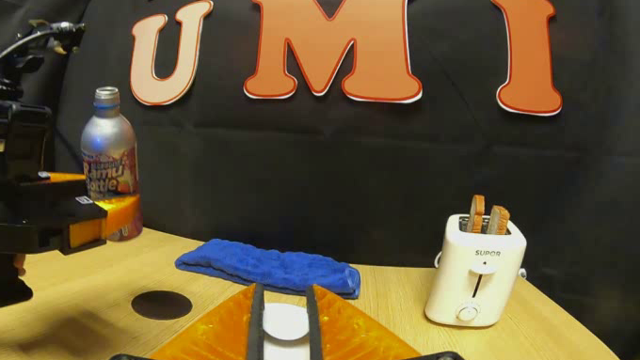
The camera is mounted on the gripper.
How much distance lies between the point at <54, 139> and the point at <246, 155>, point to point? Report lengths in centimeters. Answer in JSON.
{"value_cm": 78.2}
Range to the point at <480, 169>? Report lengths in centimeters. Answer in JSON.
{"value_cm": 51.3}
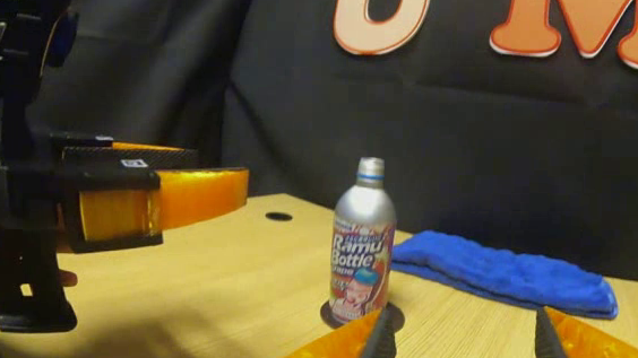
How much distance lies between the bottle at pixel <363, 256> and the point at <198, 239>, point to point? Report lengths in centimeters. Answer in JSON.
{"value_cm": 35.4}
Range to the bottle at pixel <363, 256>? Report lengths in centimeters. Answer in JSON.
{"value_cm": 33.4}
